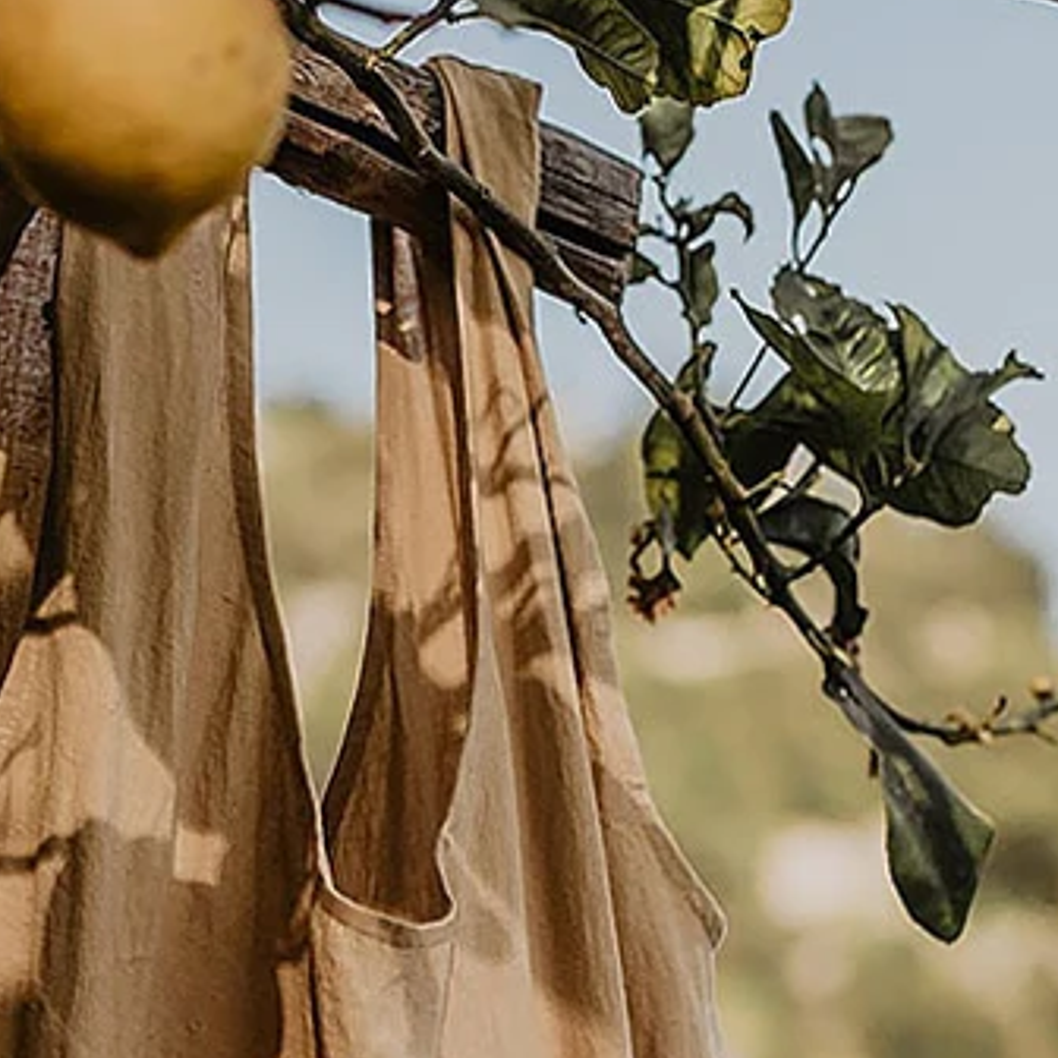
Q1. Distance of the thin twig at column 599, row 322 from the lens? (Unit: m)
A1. 1.394 m

